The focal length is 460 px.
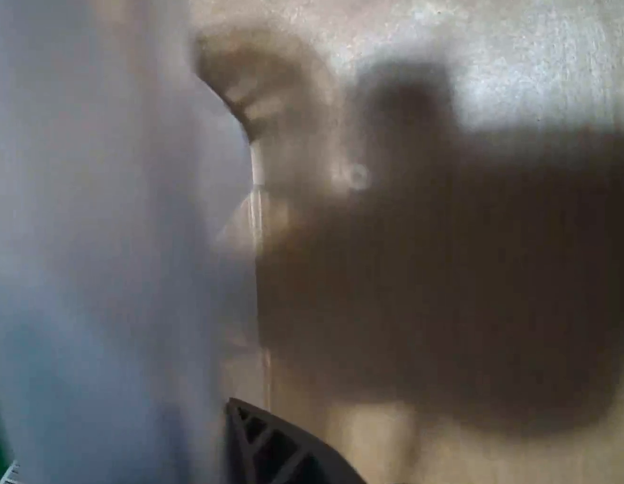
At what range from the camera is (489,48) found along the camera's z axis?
0.154m

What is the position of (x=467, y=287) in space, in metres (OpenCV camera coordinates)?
(0.056, 0.016, 0.172)

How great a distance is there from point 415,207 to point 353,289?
3.7 cm

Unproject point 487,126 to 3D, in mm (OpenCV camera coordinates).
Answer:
(58, -38, 159)

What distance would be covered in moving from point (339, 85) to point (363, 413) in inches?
5.03

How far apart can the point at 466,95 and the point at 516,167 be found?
0.094 ft

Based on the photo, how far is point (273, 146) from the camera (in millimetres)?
173

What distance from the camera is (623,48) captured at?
0.477 ft

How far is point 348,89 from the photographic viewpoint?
164mm

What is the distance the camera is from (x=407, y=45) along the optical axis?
158mm

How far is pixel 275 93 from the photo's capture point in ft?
0.553

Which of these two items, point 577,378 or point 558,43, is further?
point 577,378

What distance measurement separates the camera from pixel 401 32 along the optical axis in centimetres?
15.7

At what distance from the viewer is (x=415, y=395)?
0.603 feet

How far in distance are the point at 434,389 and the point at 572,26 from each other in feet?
0.440

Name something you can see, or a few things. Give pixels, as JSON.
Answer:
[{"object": "box wall", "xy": [44, 143]}]
